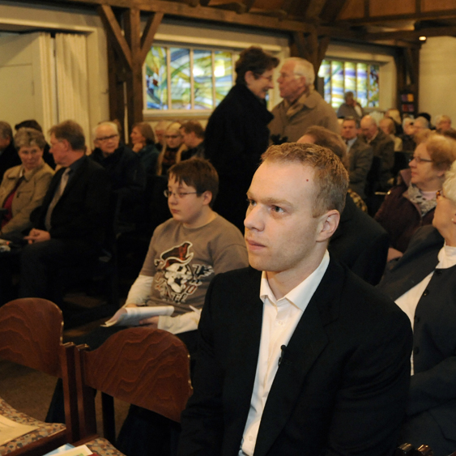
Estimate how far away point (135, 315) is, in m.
2.750
